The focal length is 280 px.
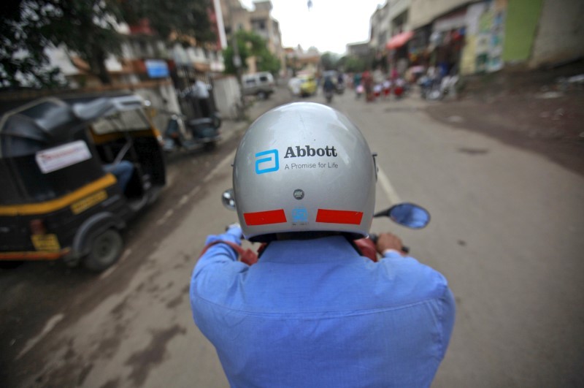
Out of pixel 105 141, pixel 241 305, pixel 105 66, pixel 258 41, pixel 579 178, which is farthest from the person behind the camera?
pixel 258 41

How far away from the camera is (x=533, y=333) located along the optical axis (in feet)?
6.37

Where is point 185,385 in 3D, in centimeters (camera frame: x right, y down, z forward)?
(-72, 130, 188)

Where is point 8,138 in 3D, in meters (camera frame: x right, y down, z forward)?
(-2.39, -0.47, 2.34)

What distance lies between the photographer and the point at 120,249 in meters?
3.37

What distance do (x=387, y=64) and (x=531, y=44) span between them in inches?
663

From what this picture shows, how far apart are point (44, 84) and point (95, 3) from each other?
1546 millimetres

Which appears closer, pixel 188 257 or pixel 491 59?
pixel 188 257

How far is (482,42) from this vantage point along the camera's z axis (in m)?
11.9

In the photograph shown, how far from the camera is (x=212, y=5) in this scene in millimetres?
9062

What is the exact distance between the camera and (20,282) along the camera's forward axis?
240cm

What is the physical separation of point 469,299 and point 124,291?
320 cm

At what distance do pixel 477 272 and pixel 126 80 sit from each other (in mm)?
16618

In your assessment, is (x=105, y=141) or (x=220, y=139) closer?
(x=105, y=141)

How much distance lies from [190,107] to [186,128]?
100 cm

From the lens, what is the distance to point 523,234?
2967mm

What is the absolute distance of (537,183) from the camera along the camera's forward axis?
4.02 metres

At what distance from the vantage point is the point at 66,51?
4551 millimetres

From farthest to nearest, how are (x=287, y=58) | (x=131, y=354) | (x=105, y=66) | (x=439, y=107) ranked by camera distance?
(x=287, y=58)
(x=439, y=107)
(x=105, y=66)
(x=131, y=354)

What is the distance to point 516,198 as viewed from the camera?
370cm

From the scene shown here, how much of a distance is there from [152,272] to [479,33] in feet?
50.3

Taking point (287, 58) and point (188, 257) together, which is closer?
point (188, 257)

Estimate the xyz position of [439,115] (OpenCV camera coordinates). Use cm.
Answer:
(502, -269, 949)
